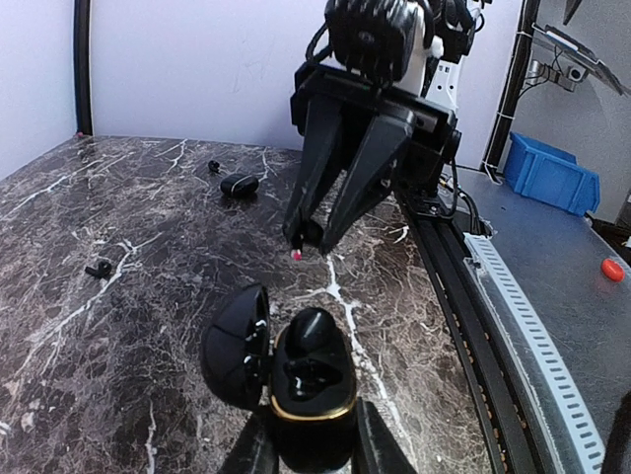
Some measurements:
> I need the actual distance from the point at column 159, row 230 to the point at column 122, row 358, not the on-screen one. Answer in inches. Tell me briefly.
7.2 inches
> I need the actual distance from the point at column 203, row 287 to the point at column 193, row 210, not the on-screen one. Answer in inches. Tell me briefly.
5.8 inches
> I need the actual distance from the point at column 183, row 207 to the point at column 295, row 443, not the on-screen one. Answer in inches. Tell me briefly.
15.7 inches
> How far from the camera would you say the point at column 183, row 207 is in inches? Tell me briefly.
16.7 inches or so.
> Which is at less depth: the point at column 203, row 287 or the point at column 159, row 230? Answer in a sentence.
The point at column 203, row 287 is the nearer one.
